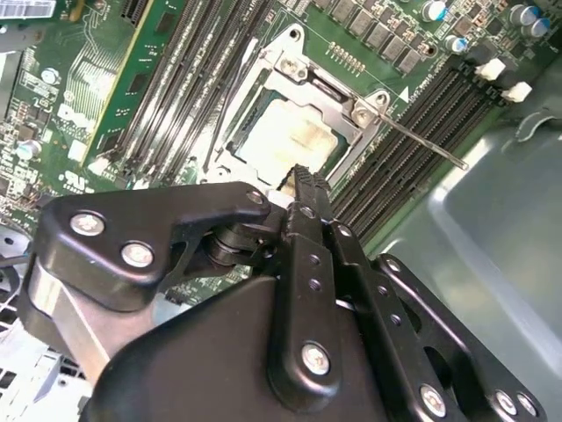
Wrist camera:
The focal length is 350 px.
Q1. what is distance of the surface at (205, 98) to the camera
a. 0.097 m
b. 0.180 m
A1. b. 0.180 m

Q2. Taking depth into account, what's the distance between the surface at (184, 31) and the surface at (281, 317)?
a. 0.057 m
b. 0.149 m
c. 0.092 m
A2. b. 0.149 m

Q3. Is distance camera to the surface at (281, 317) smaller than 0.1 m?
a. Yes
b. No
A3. a. Yes

